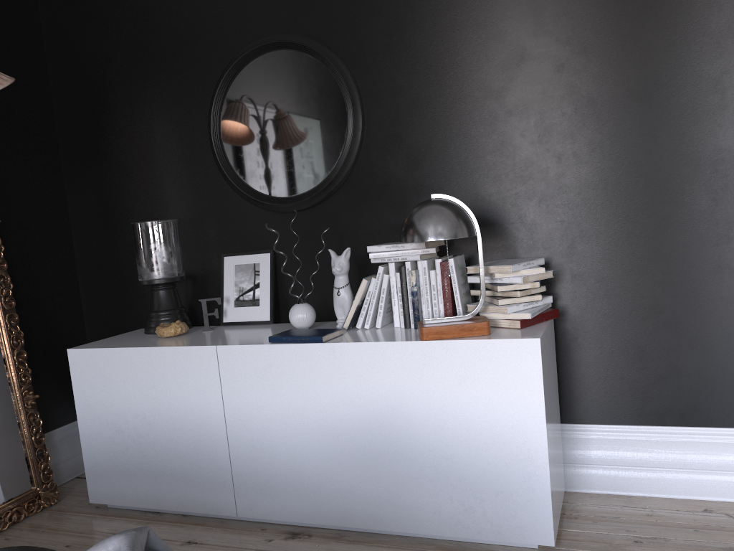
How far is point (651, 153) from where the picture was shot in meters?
2.79

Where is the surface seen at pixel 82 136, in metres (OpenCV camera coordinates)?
(-1.75, -0.93, 3.91)

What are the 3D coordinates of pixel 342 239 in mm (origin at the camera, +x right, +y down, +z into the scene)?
(-128, -256, 3379)

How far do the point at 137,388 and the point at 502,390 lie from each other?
71.2 inches

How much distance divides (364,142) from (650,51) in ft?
4.49

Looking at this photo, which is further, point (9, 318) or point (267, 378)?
point (9, 318)

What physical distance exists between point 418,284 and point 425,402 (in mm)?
557

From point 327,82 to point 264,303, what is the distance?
4.00 ft

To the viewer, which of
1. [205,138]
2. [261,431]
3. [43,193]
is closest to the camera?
[261,431]

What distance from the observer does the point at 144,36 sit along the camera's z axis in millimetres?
3657

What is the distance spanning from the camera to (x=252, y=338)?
3062 millimetres

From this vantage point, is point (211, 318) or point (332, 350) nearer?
point (332, 350)

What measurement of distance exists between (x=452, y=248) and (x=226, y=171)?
4.37ft

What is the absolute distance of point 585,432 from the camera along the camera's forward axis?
3.03m

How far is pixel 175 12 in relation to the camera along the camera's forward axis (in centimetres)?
356

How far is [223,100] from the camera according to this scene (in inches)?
137

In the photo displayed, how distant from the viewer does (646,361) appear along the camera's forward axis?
9.55 feet

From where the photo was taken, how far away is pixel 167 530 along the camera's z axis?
3.08 metres

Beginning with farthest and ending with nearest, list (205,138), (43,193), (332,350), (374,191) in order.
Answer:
(43,193) > (205,138) > (374,191) > (332,350)

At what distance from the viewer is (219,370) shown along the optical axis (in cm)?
298

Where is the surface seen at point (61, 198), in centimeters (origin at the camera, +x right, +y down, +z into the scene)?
(-192, -56, 399)

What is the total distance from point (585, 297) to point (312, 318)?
131 cm
